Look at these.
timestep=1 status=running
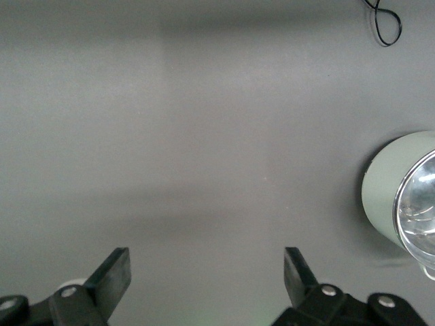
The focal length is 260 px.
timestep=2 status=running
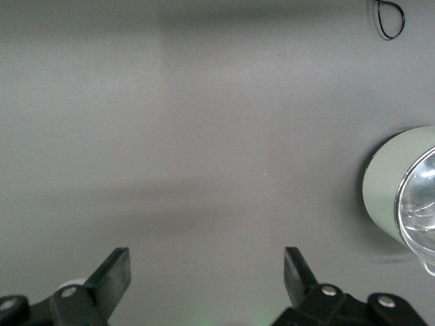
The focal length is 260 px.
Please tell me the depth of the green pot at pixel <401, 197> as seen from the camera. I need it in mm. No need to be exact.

about 450 millimeters

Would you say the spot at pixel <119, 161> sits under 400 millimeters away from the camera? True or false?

false

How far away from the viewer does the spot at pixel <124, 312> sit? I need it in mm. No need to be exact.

about 665 millimeters

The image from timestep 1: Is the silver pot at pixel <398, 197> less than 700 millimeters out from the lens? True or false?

true

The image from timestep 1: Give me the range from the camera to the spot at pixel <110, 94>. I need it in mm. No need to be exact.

about 552 millimeters

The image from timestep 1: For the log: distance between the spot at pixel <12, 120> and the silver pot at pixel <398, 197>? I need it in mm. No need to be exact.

about 788 millimeters

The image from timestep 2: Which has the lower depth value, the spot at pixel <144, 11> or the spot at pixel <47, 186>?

the spot at pixel <144, 11>

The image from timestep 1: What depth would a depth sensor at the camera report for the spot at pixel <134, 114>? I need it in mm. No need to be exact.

about 560 millimeters

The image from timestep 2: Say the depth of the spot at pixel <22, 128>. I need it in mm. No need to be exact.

about 567 millimeters

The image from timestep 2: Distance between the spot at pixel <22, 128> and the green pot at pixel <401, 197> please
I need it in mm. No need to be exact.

about 765 millimeters

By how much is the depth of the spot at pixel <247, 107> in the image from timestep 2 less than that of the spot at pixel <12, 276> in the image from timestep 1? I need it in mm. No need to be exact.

99 millimeters

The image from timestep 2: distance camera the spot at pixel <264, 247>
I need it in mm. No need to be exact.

about 616 millimeters

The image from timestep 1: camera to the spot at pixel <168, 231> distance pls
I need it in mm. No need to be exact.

about 613 millimeters

